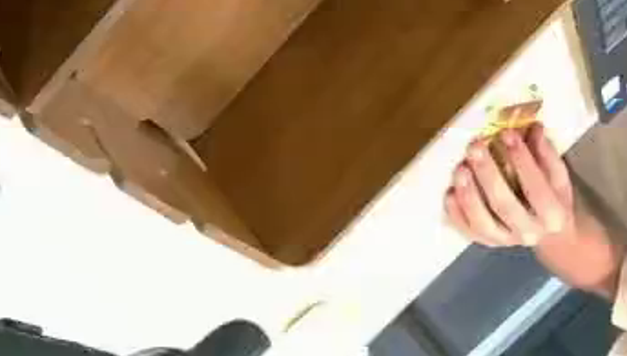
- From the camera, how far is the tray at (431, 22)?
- 21.8 cm
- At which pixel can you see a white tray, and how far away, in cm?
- not visible
